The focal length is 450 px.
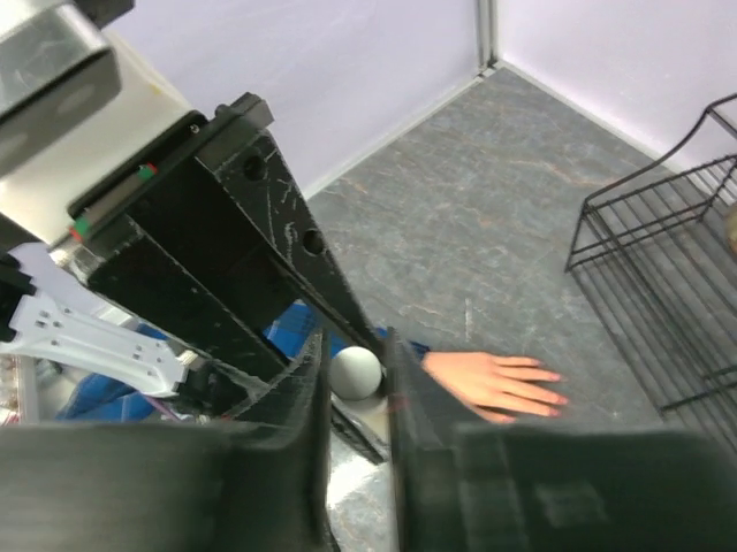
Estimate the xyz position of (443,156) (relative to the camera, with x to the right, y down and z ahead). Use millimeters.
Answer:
(140, -216, 811)

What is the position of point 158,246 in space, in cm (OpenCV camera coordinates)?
(-5.9, -0.9, 12.8)

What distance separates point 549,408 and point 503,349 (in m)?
0.098

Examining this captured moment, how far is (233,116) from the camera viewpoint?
13.7cm

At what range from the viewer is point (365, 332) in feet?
0.546

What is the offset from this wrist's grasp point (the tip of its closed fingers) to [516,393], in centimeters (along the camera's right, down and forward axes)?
(19.0, 12.6, 41.4)

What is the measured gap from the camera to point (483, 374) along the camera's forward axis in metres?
0.575

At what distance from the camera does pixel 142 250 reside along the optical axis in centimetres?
12.6

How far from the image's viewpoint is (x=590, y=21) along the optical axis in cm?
67.8

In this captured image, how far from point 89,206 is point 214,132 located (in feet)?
0.140

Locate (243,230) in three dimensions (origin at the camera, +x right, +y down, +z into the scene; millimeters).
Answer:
(-45, -17, 164)

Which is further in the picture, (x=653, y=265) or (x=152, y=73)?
(x=653, y=265)

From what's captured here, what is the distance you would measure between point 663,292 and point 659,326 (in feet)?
0.165

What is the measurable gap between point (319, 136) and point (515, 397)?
0.578 meters

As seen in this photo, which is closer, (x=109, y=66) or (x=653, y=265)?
(x=109, y=66)

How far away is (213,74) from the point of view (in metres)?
0.670

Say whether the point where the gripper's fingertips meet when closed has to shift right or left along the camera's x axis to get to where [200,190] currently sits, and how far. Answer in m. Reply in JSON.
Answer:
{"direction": "left", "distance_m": 0.050}

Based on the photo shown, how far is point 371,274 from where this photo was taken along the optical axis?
735 millimetres

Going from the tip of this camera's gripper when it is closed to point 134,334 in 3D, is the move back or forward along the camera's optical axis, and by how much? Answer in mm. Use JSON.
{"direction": "forward", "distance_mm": 371}

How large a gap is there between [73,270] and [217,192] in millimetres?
48

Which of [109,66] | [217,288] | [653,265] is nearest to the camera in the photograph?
[109,66]

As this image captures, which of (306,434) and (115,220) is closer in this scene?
(306,434)

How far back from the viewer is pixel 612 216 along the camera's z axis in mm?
672

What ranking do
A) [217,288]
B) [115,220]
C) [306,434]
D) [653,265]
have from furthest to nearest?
1. [653,265]
2. [217,288]
3. [115,220]
4. [306,434]

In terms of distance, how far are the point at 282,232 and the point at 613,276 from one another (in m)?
0.606

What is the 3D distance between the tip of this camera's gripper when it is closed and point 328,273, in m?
0.028

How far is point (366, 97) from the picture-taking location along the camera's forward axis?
2.785 feet
